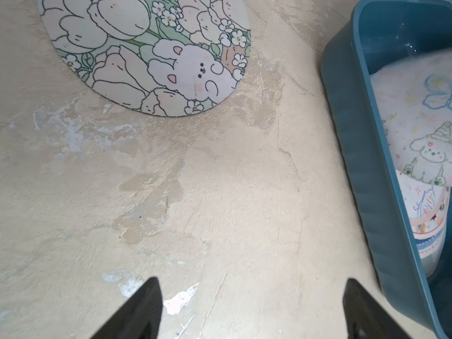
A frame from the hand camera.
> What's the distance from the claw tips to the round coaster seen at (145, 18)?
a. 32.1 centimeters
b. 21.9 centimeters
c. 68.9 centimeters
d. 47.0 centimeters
b
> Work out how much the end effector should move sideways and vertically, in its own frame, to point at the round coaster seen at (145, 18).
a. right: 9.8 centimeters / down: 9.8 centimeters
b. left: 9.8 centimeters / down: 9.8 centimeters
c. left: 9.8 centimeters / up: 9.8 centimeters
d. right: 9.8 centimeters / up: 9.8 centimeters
c
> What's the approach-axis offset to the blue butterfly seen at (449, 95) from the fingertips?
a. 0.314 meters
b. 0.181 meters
b
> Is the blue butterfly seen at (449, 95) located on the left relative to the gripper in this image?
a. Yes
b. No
b
